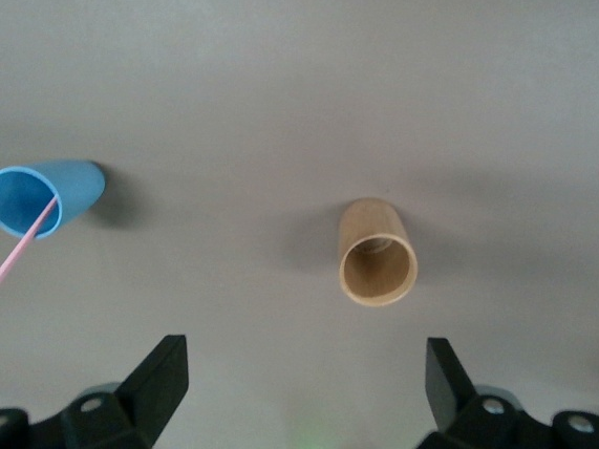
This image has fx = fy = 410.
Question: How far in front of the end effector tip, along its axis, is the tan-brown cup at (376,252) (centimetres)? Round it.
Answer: Around 37 centimetres to go.

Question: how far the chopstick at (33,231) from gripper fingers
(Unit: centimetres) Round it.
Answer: It measures 41 centimetres.

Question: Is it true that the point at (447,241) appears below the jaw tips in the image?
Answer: No.

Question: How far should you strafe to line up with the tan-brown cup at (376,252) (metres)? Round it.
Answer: 0.06 metres right, more or less.

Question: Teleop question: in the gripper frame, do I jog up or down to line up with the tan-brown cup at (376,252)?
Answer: It's down.

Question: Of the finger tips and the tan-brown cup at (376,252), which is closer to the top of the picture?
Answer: The tan-brown cup at (376,252) is closer to the top edge than the finger tips.

